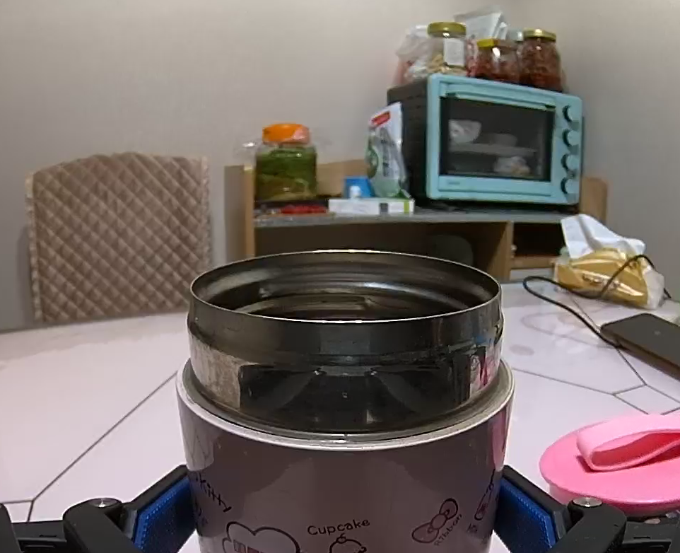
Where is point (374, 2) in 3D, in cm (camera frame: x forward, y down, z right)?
(131.9, -75.8, 9.3)

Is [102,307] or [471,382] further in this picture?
[102,307]

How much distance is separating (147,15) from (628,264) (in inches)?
47.12

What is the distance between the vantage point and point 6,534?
7.2 cm

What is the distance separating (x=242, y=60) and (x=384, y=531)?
1331 mm

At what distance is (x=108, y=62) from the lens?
1.154 m

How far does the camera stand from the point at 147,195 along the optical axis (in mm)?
1124

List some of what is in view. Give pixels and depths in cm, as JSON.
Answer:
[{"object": "pink Hello Kitty bottle", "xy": [342, 503], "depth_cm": 8.8}]

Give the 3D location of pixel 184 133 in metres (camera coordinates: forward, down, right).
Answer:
(1.247, -0.362, -0.383)

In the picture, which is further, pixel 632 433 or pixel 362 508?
pixel 632 433

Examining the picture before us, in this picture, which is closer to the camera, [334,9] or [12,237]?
[12,237]

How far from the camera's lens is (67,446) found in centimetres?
28.0

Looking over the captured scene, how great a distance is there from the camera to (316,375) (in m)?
0.089

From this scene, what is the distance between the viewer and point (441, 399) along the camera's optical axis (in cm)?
9.4

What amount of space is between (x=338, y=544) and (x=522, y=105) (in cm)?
126.3

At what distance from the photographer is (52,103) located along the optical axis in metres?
1.131

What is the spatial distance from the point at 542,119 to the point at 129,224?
100.2 cm

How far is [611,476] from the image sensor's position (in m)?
0.187
